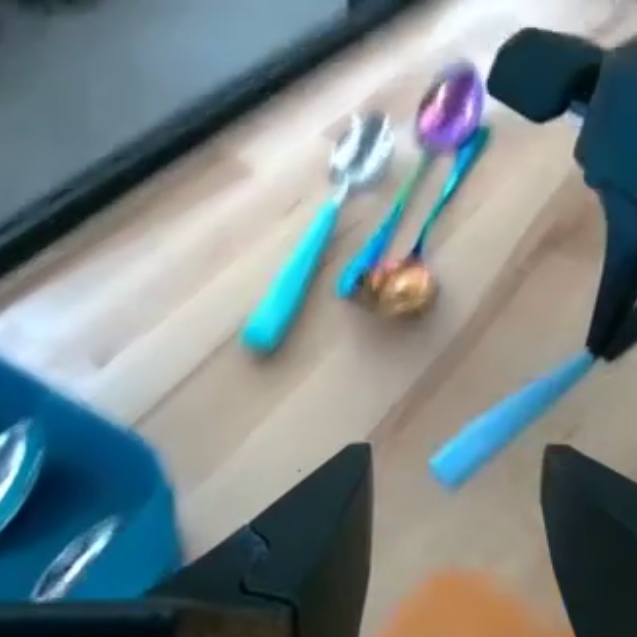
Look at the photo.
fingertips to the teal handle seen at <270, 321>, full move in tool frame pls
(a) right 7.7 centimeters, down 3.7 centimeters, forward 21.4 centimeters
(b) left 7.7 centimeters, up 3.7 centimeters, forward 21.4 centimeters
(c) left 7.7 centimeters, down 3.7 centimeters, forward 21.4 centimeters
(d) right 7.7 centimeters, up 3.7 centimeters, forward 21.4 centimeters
(c) left 7.7 centimeters, down 3.7 centimeters, forward 21.4 centimeters
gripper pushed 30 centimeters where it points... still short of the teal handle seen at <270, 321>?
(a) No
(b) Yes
(a) No
